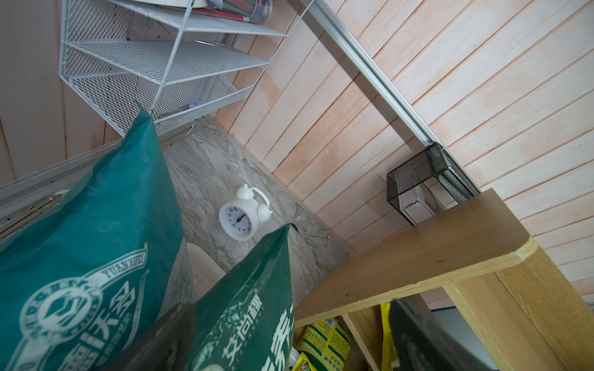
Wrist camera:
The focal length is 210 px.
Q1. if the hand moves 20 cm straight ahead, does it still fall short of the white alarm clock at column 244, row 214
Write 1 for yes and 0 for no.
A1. 1

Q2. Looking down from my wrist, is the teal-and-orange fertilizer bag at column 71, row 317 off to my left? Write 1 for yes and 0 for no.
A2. 1

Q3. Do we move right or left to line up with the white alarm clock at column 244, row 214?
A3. left

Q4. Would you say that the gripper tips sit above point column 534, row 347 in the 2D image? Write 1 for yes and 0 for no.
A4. 1

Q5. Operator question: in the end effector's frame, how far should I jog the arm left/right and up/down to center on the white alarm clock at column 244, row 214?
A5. left 9.7 cm, down 14.6 cm

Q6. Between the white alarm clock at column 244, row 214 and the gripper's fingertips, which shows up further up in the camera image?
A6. the white alarm clock at column 244, row 214

